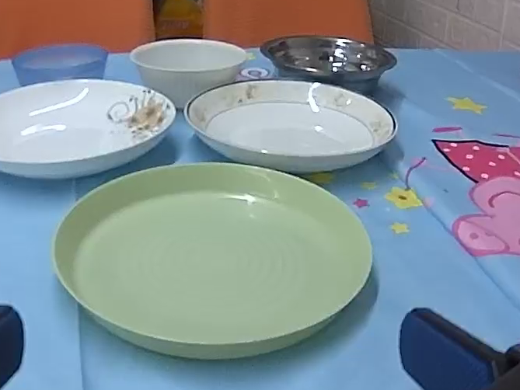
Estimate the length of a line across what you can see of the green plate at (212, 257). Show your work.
Actual size ≈ 17.7 cm
Edges: (52, 261), (372, 261)
Size in the image = 372 - 52 = 320 px
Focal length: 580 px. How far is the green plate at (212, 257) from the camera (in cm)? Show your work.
Depth = focal length * actual size / size in the image = 580 * 17.7 / 320 = 32.1 cm
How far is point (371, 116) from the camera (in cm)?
49.8
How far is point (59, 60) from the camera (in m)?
0.605
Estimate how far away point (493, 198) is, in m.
0.412
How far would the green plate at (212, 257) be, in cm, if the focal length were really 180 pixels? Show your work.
Depth = focal length * actual size / size in the image = 180 * 17.7 / 320 = 10.0 cm
